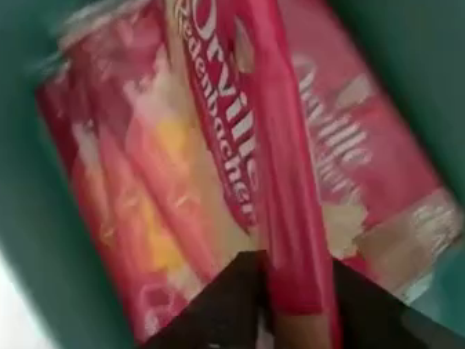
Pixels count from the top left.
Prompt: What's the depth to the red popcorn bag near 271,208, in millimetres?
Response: 74 millimetres

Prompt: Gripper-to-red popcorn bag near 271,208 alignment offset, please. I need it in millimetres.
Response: 4 millimetres to the left; 27 millimetres up

